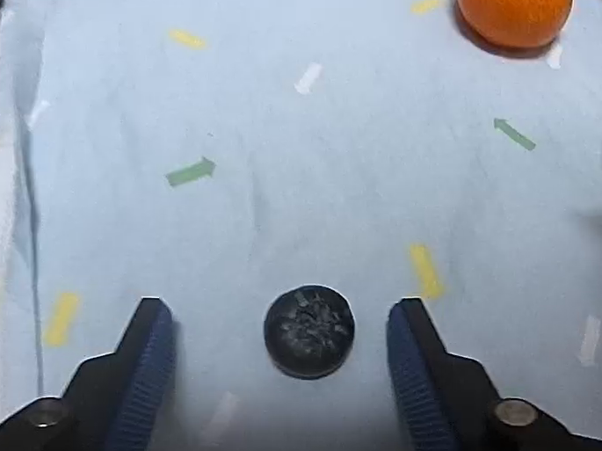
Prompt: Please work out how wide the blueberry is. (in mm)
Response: 20 millimetres

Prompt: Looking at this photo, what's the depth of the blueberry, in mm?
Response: About 117 millimetres.

